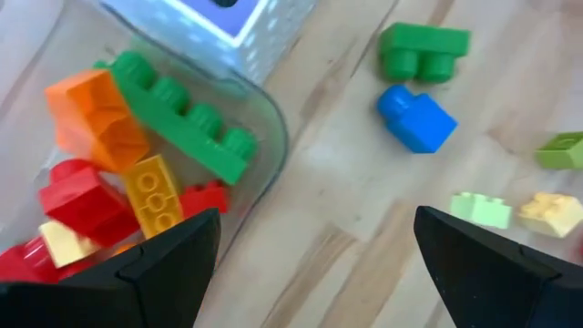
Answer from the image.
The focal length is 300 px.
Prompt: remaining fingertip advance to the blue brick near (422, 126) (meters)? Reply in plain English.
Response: Moving straight along its axis, the tool tip reaches the level of the blue brick near (422, 126) after 0.130 m.

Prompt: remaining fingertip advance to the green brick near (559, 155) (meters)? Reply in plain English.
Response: Moving straight along its axis, the tool tip reaches the level of the green brick near (559, 155) after 0.144 m.

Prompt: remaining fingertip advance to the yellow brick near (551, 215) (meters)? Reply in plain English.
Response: Moving straight along its axis, the tool tip reaches the level of the yellow brick near (551, 215) after 0.120 m.

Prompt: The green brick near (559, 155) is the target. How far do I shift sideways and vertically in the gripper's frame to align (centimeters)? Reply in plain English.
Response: To center the green brick near (559, 155) on the tool axis, the gripper moves 21.9 cm right and 2.1 cm down.

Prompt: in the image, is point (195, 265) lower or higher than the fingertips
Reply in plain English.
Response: In the image, point (195, 265) appears lower than the fingertips.

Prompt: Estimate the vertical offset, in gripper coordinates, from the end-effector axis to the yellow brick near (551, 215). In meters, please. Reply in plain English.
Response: The up/down offset of the yellow brick near (551, 215) from the tool axis, in the gripper's frame, is 0.066 m down.

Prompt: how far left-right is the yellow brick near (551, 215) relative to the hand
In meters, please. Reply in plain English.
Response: The lateral shift required before the jaws line up with the yellow brick near (551, 215) is 0.205 m right.

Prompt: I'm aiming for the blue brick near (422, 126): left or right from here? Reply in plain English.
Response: The lateral correction needed for the blue brick near (422, 126) is to the right.

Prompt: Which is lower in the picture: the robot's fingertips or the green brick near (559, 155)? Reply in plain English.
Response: The robot's fingertips are lower in the picture.

